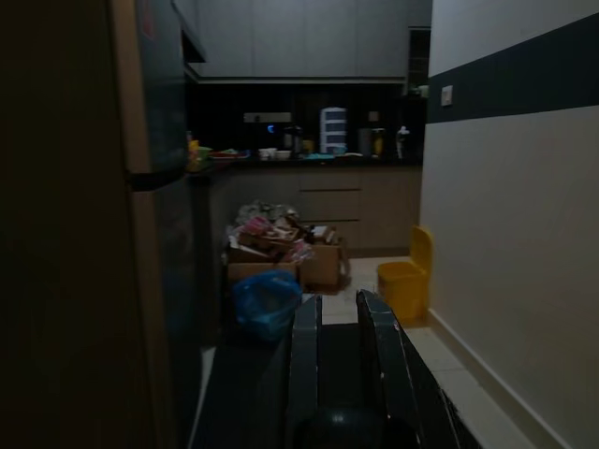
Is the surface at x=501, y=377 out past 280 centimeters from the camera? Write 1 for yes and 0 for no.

0

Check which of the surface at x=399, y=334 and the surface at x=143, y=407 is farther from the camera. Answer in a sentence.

It would be the surface at x=143, y=407.

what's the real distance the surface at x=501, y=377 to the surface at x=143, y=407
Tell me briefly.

Looks like 112.7 centimeters.

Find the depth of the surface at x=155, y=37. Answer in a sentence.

Its depth is about 96.4 centimeters.

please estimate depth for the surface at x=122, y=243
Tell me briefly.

Maybe 87.9 centimeters.

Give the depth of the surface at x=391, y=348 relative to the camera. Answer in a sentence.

The surface at x=391, y=348 sits about 8.3 centimeters away.

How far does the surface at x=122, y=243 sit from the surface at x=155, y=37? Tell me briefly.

53.2 centimeters or so.

